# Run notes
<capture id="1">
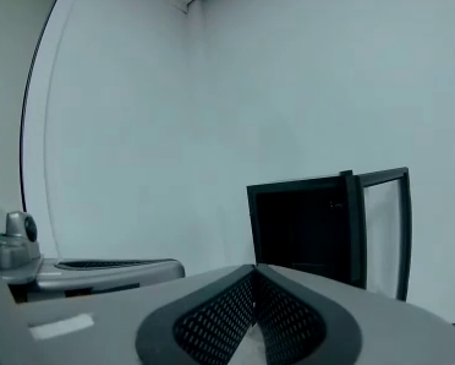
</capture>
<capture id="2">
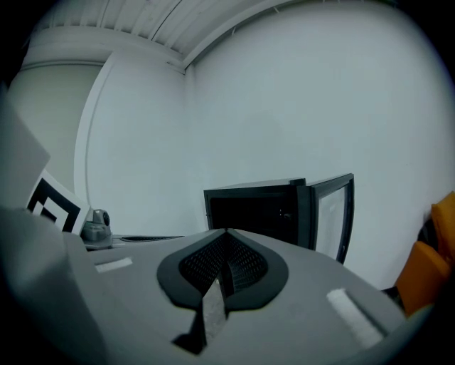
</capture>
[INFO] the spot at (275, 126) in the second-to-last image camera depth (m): 1.01
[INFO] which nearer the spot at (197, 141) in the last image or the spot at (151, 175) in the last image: spot at (151, 175) in the last image
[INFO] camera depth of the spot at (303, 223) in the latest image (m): 0.21
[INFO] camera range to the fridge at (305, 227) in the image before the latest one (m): 0.84
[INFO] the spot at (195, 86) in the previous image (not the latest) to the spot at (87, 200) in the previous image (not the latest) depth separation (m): 0.53
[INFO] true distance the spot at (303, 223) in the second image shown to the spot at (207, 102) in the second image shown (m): 1.18
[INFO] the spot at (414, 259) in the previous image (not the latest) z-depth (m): 0.59
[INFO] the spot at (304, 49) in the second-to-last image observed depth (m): 0.86
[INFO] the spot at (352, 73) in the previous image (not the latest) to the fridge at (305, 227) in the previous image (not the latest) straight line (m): 0.83
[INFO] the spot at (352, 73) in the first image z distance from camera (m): 0.72
